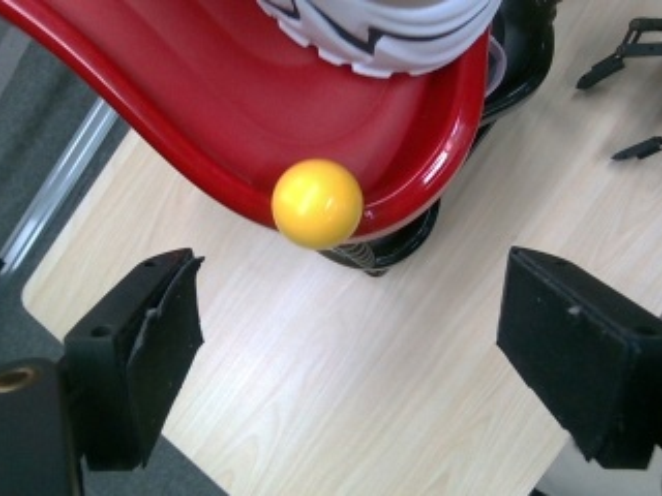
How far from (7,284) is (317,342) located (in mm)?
1176

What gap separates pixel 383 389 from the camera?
0.478 m

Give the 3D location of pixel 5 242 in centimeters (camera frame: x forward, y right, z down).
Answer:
(124.6, -94.7, -1.5)

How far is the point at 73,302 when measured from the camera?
533 millimetres

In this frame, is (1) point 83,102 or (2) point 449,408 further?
(1) point 83,102

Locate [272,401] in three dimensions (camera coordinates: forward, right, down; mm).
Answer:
(492, -65, 170)

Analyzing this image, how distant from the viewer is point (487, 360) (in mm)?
468

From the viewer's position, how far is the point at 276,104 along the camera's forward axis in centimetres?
17.8

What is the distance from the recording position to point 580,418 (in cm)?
7.7

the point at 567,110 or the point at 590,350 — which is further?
the point at 567,110

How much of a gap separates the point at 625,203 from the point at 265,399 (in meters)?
0.424

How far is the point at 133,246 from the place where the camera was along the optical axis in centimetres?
52.8

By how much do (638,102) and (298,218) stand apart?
1.552 ft

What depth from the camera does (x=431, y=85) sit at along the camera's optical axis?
18.7 cm

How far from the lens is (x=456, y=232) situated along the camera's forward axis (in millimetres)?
481

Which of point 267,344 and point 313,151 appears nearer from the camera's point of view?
point 313,151

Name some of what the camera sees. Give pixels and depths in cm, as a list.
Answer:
- ball [317, 201]: 14.7 cm

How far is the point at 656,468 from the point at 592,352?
559 mm
